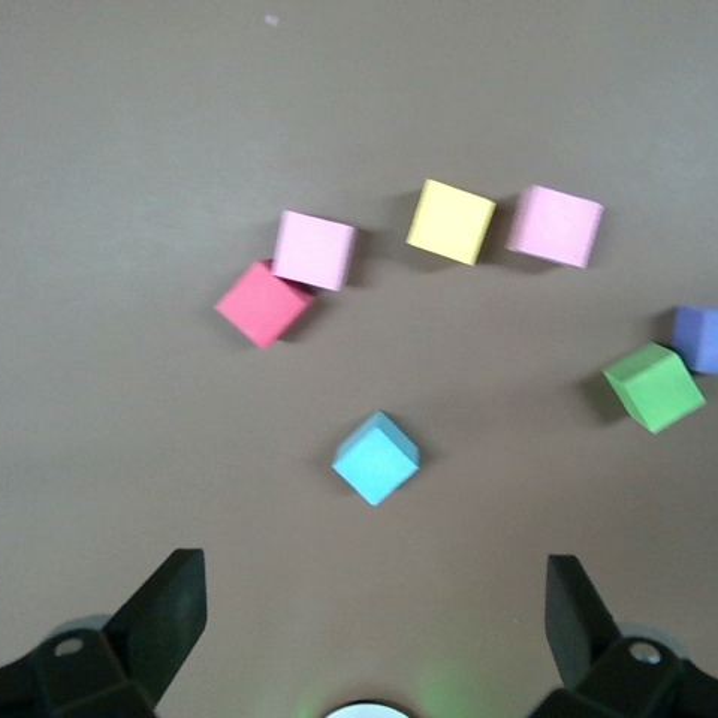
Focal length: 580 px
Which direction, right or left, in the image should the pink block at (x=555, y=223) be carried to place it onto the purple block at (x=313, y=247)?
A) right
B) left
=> B
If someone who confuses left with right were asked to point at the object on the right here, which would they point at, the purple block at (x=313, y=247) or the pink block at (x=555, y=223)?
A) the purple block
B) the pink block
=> A
